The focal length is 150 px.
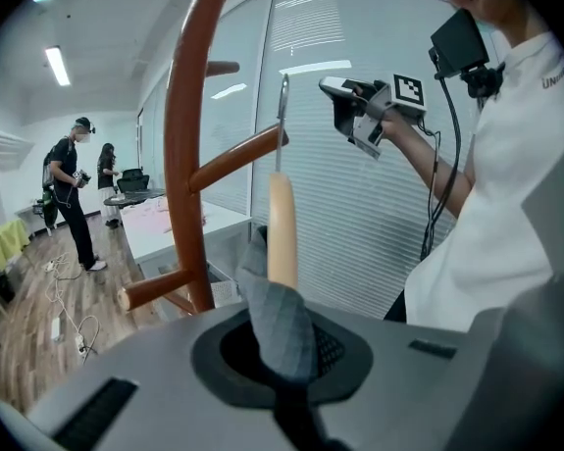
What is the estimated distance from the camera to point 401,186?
0.432 meters

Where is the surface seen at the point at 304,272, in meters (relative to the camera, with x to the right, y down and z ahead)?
(0.120, 0.245, 0.755)

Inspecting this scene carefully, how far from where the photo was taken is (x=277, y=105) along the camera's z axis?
0.576 m

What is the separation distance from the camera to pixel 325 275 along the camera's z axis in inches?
27.35

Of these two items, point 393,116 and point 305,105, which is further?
point 305,105

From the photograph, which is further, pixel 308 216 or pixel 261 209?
pixel 261 209

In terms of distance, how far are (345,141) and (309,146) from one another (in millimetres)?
147

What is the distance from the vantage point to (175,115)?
3.14 inches

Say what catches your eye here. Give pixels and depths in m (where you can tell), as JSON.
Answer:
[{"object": "branch", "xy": [240, 155], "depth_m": 0.102}, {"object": "grey clothing", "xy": [277, 321]}]

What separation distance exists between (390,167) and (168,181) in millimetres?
604

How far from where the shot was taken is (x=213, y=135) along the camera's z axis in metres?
0.846

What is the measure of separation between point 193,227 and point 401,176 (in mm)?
604

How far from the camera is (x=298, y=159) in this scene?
608 mm

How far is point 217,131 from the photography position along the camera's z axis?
81.7 centimetres

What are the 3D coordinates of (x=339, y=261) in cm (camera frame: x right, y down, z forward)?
(26.1, 16.1, 63.5)

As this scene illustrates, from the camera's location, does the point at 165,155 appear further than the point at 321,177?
No

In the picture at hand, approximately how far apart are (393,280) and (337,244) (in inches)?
11.45

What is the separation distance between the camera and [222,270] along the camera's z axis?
1155 millimetres
